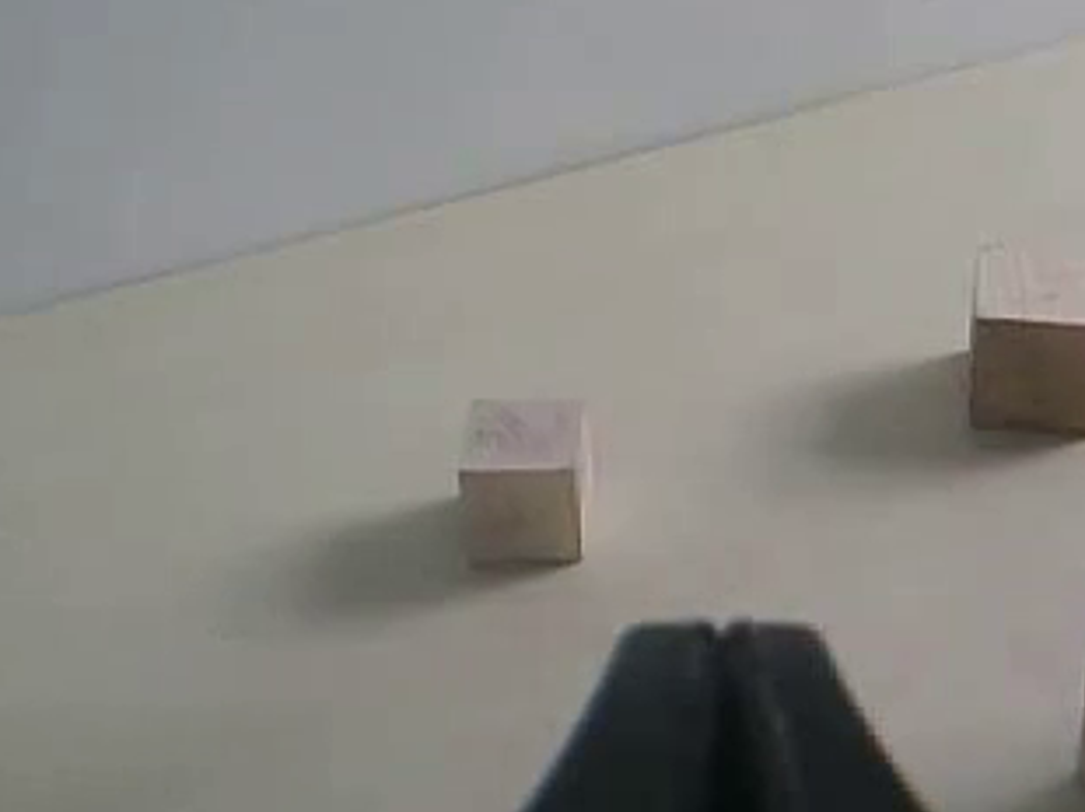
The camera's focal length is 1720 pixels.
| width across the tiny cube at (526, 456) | 4 cm |
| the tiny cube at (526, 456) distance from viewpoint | 56 cm |
